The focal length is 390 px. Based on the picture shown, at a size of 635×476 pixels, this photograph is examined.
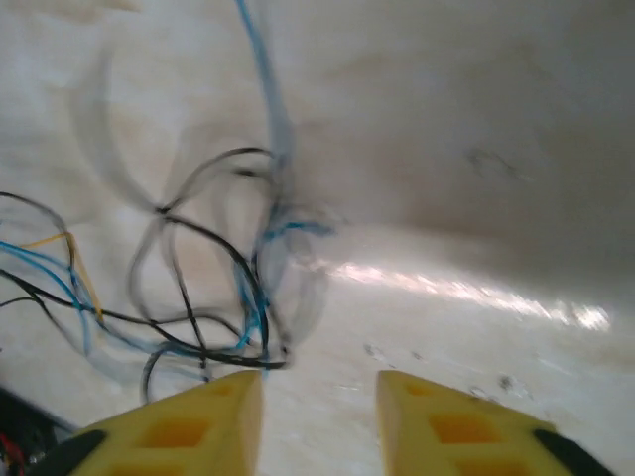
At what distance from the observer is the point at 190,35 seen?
0.136m

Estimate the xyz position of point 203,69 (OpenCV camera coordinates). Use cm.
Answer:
(-4.1, -6.2, 13.8)

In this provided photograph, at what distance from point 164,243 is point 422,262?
0.386ft

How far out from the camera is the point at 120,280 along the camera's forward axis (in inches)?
8.09

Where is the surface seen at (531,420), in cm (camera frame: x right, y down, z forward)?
(3.7, 3.1, 6.7)

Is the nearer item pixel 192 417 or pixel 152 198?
pixel 192 417

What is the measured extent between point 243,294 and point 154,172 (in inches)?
2.56

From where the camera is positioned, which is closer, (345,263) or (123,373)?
(345,263)

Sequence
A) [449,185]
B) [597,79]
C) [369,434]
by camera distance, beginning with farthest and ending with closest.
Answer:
[369,434] > [449,185] > [597,79]

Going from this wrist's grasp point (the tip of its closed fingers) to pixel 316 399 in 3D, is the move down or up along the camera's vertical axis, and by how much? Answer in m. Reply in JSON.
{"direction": "down", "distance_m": 0.032}

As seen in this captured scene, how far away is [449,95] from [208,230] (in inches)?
4.17

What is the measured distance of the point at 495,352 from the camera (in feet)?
0.406

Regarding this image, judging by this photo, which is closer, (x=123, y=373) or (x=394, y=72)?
(x=394, y=72)

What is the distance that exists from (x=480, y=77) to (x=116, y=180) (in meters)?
0.158

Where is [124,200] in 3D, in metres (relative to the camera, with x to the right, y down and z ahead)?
(-0.091, -0.019, 0.182)

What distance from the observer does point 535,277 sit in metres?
0.111

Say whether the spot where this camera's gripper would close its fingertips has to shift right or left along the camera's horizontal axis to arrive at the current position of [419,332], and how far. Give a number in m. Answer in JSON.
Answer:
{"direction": "right", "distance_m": 0.034}

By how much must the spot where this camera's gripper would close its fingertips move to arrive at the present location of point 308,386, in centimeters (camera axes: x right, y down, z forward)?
(-0.5, 2.7, 7.4)

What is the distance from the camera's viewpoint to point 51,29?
0.167 m

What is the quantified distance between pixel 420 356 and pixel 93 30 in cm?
18.0

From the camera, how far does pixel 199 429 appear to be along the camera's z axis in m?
0.066

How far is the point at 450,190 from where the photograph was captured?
0.374 feet

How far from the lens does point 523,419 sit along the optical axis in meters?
0.067

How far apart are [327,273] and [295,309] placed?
24mm

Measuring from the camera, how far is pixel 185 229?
0.557 feet

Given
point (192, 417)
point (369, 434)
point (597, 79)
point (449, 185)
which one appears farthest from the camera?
point (369, 434)

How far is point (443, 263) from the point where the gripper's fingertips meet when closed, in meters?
0.056
